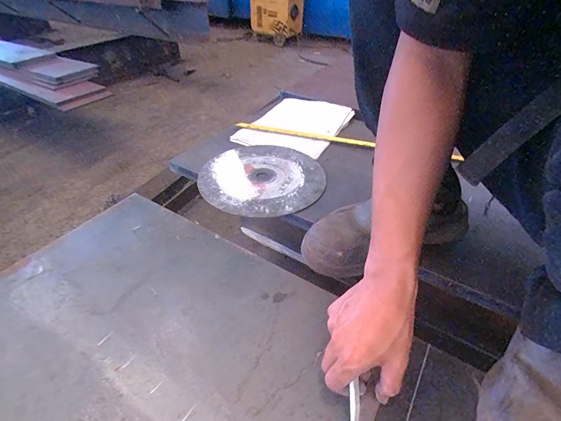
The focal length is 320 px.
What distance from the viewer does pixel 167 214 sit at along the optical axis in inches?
23.36

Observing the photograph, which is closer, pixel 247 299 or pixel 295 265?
pixel 247 299

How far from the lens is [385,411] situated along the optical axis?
347 mm

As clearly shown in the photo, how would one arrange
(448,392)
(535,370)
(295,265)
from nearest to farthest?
(535,370) → (448,392) → (295,265)

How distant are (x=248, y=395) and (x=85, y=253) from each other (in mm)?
347

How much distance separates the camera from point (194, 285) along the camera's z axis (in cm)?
47.2

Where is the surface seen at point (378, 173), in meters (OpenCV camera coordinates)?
(0.108, -0.041, 0.350)

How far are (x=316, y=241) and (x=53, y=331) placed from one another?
0.370m

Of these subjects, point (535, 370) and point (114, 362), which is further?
point (114, 362)

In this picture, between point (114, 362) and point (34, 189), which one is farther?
point (34, 189)

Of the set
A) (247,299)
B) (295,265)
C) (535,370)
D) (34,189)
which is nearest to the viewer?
(535,370)

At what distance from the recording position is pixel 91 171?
6.108ft

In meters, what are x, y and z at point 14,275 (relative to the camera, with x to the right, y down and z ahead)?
(-0.397, 0.098, 0.476)

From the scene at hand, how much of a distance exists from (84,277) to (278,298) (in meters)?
0.291

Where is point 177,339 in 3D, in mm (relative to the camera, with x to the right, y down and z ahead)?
(-133, 166, 408)

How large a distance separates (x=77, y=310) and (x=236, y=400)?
25.5cm

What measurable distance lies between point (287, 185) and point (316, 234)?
18.9cm

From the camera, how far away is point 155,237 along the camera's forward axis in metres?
0.550

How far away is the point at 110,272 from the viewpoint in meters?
0.485

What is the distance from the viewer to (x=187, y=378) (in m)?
0.371

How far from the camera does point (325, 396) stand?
359 millimetres

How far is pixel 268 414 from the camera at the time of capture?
0.345 m

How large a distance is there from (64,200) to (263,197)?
1625mm
